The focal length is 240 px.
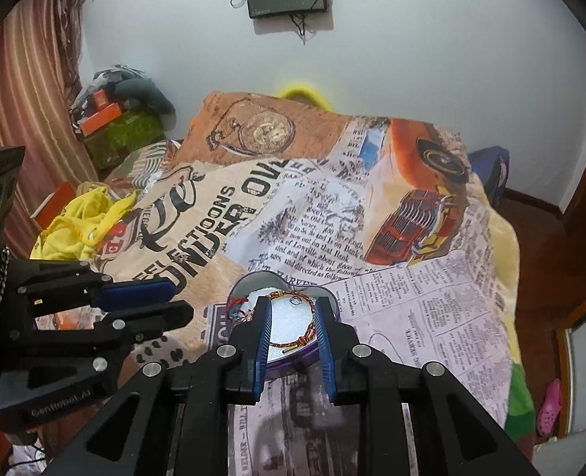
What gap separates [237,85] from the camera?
47.29 inches

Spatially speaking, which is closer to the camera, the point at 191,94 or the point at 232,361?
the point at 232,361

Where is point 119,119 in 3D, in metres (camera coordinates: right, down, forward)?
(-1.062, -0.740, 1.087)

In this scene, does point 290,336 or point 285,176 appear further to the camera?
point 285,176

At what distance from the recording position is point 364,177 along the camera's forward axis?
1.455 feet

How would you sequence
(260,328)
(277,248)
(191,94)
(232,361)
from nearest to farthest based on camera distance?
(232,361) → (260,328) → (277,248) → (191,94)

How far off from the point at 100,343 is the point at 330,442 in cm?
16.3

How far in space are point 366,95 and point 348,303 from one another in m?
1.236

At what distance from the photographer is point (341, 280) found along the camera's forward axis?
9.77 inches

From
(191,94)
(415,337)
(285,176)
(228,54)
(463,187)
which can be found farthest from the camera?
(191,94)

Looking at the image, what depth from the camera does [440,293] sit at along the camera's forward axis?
8.47 inches

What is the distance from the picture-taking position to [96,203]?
1.674 feet

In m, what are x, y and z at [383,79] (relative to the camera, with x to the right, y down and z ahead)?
(0.468, -0.819, 1.000)

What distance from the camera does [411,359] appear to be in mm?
175

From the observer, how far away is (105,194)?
1.945 ft

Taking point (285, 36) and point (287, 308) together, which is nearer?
point (287, 308)

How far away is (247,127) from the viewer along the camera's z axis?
0.525 meters

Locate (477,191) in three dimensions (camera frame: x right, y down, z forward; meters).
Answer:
(0.390, -0.101, 0.400)

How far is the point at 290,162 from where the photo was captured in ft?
1.155

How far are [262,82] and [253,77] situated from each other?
2.54 inches

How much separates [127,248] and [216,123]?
1.330 feet

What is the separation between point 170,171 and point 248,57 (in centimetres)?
99.9

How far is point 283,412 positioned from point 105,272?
293mm
